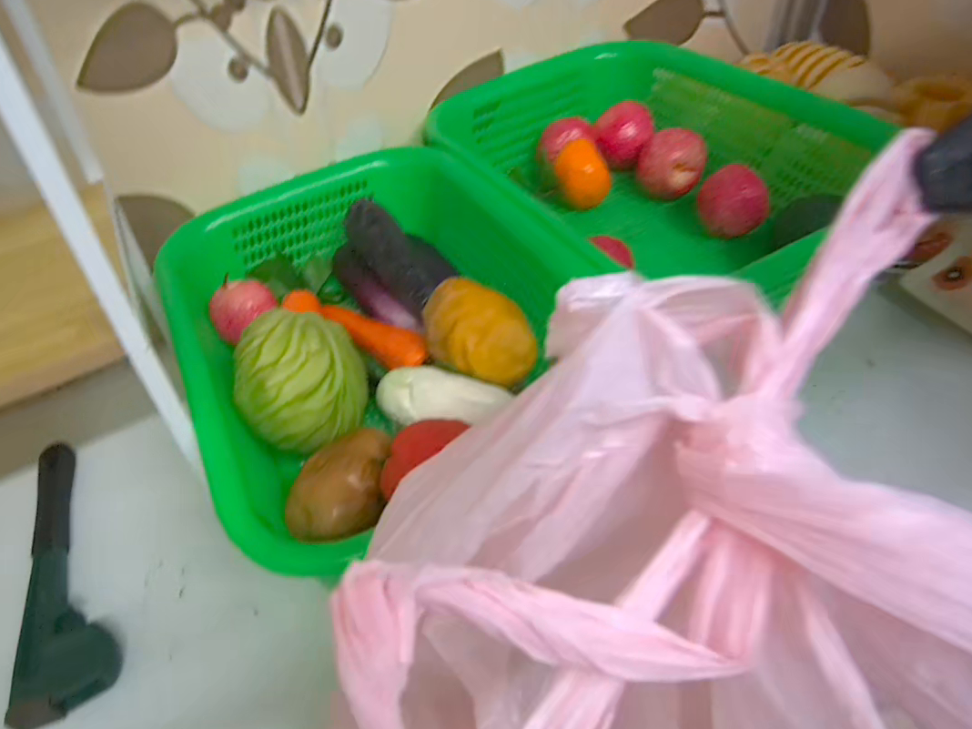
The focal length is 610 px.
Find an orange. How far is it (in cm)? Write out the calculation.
Location: (583, 179)
Opposite edges: (567, 146), (596, 205)
Apparent span = sqrt((596 - 567)**2 + (205 - 146)**2) = 66 px
Real span ~ 5.9 cm
Distance from the camera = focal length * real span / apparent span = 610 * 5.9 / 66 = 54.5 cm
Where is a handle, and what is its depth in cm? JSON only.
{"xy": [55, 470], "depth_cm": 47.0}
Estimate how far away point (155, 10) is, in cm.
46.5
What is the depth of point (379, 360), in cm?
48.5
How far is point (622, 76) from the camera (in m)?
0.627
